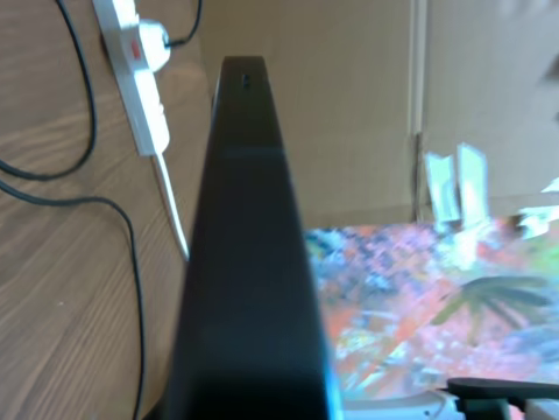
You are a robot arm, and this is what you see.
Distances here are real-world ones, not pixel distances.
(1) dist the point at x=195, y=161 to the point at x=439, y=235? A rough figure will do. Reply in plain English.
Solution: Straight-line distance, the point at x=195, y=161 to the point at x=439, y=235: 63 cm.
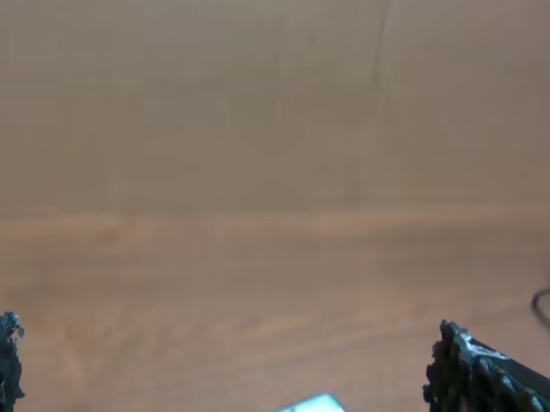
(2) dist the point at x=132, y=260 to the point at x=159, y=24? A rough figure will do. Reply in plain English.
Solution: Straight-line distance, the point at x=132, y=260 to the point at x=159, y=24: 30 cm.
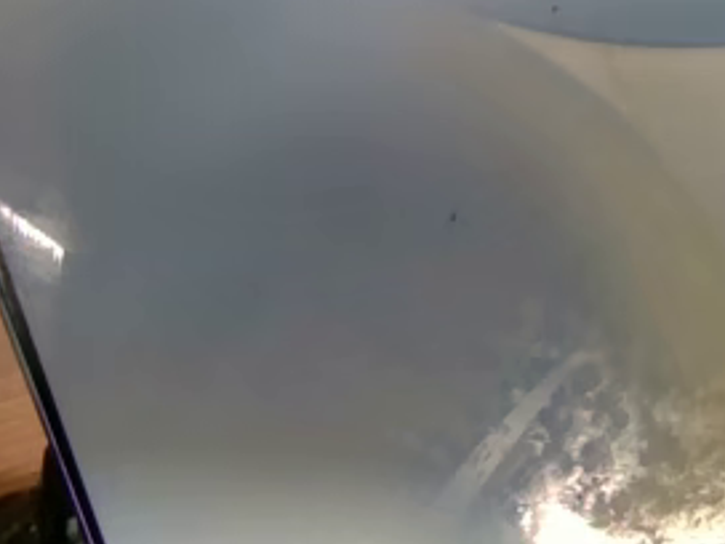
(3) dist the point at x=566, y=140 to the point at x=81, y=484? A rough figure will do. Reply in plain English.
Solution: Straight-line distance, the point at x=566, y=140 to the point at x=81, y=484: 6 cm.
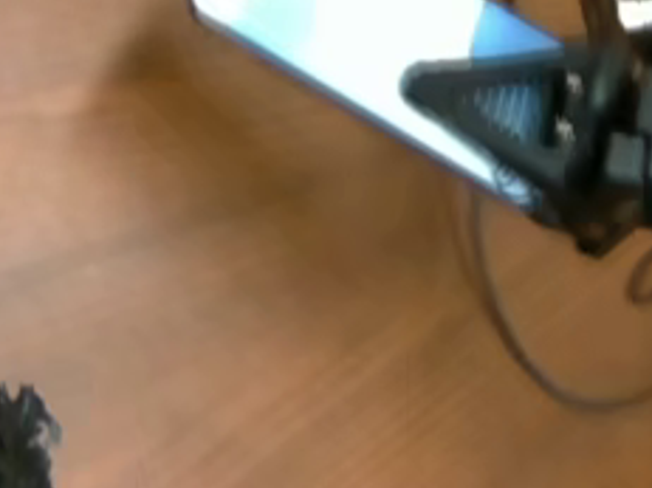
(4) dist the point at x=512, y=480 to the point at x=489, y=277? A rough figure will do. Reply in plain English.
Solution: Straight-line distance, the point at x=512, y=480 to the point at x=489, y=277: 12 cm.
